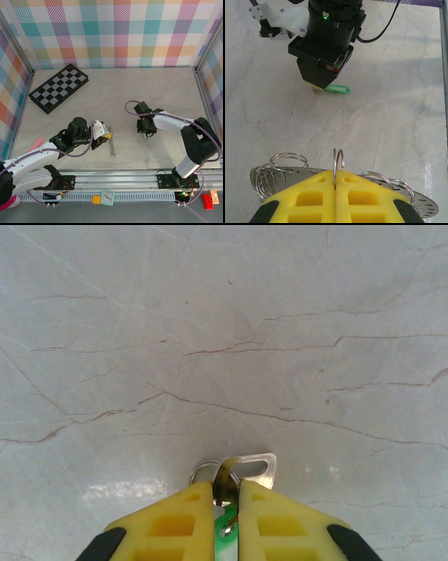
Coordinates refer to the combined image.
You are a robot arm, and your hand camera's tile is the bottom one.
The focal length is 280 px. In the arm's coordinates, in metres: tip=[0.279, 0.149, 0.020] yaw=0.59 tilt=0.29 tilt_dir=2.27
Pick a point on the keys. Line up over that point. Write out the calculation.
Keys: at (225, 478)
Where the gripper would land: (225, 493)
Error right in the image ≈ 0.000 m
Error up in the image ≈ 0.004 m
Image right, in the arm's axes = (cos(yaw), sin(yaw)) = (cos(0.59), sin(0.59)) = (0.831, 0.556)
Image up, in the arm's axes = (-sin(yaw), cos(yaw)) = (-0.556, 0.831)
Move = error right × image right + error up × image up = 0.000 × (0.831, 0.556) + 0.004 × (-0.556, 0.831) = (-0.002, 0.003) m
New position = tip + move = (0.279, 0.149) + (-0.002, 0.003) = (0.277, 0.152) m
Distance to move = √((-0.002)² + 0.003²) = 0.004 m
Lined up to begin with (within 0.02 m)? 0.004 < 0.02, so yes
